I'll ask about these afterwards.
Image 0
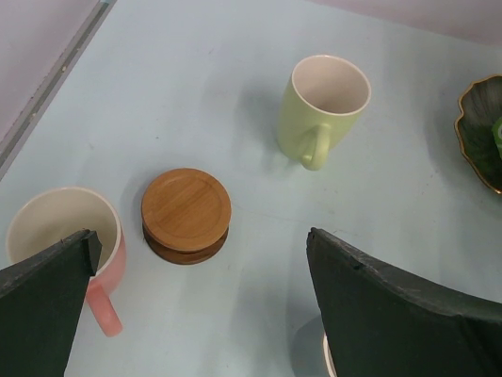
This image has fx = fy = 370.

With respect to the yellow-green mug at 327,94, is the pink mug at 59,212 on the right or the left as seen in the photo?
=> left
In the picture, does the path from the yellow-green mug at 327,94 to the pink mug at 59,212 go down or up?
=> down
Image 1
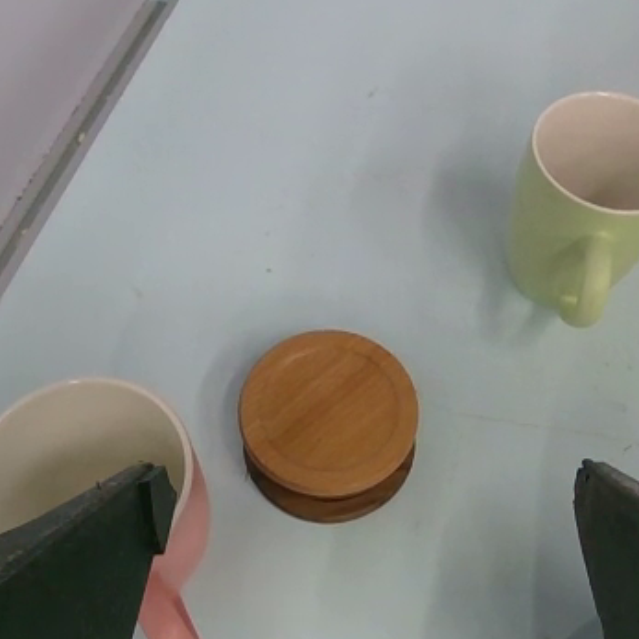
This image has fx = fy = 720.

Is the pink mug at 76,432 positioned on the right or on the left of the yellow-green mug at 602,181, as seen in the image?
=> left
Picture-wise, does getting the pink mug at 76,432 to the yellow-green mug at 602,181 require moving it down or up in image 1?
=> up
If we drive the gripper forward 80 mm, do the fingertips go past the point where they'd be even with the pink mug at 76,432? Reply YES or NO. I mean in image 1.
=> NO
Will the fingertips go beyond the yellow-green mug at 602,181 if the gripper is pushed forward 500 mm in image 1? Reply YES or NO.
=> YES
